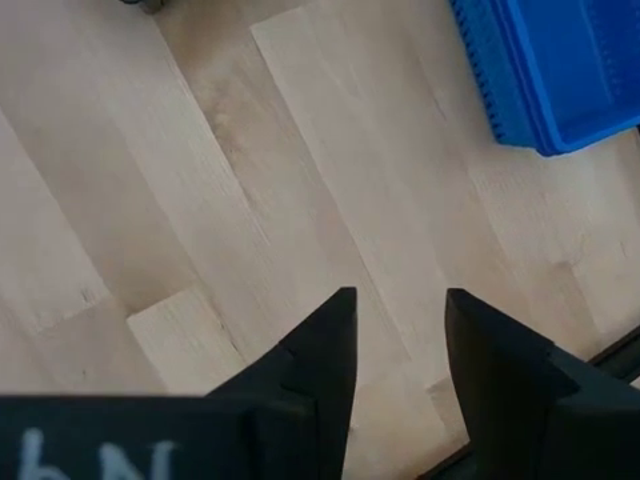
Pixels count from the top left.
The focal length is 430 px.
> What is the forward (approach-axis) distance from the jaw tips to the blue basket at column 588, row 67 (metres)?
Close to 0.227m.
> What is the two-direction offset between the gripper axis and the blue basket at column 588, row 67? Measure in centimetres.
You'd move 15.1cm right and 6.4cm up.
